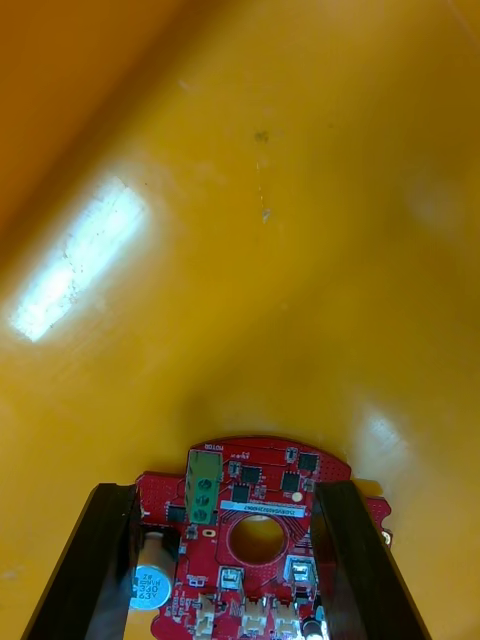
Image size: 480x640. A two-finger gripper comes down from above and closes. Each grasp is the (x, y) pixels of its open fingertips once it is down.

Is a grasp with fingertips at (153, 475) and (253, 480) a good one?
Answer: Yes

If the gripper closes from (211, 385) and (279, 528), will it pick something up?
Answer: No

